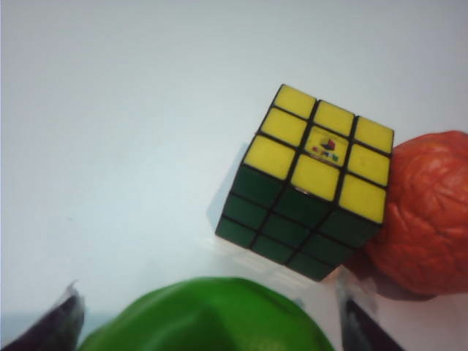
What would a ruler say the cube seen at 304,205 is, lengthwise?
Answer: Roughly 7.9 centimeters.
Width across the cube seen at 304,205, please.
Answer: Roughly 5.5 centimeters.
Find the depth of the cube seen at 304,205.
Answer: Roughly 12.4 centimeters.
